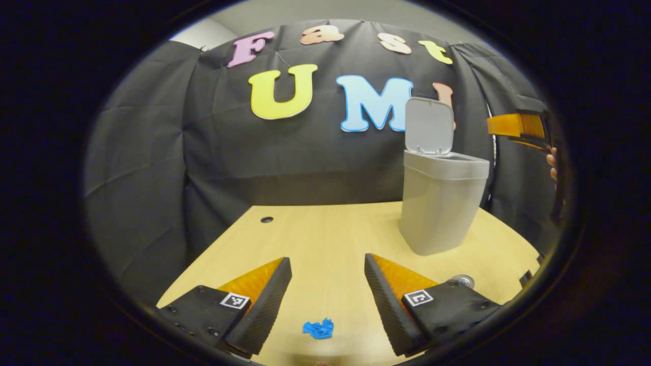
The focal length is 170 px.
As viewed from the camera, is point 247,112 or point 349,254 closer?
point 349,254

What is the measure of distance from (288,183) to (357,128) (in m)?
0.41

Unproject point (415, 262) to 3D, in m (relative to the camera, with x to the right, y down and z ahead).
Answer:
(0.246, 0.228, 0.342)

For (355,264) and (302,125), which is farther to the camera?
(302,125)

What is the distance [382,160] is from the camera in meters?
0.68

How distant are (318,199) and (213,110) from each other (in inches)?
29.82

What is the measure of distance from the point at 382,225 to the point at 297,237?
0.31 metres

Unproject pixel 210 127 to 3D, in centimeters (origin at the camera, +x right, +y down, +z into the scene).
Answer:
(-58.2, -34.8, 63.2)

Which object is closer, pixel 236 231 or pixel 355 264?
pixel 355 264

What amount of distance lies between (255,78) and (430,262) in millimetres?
1029

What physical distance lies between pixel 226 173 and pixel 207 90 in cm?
55.9

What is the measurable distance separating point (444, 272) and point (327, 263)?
31.8 cm

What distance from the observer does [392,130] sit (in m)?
0.62

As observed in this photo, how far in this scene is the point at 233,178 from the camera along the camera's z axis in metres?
0.73

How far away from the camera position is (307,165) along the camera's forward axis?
694 millimetres

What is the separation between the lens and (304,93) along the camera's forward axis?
576 mm

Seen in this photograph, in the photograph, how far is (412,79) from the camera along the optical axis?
49.5cm

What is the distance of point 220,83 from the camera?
0.55 m

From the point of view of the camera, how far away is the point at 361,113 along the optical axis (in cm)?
59.0

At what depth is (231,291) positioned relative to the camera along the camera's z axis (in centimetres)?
7.3

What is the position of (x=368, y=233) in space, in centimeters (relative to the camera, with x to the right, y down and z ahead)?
(15.4, 17.8, 52.1)
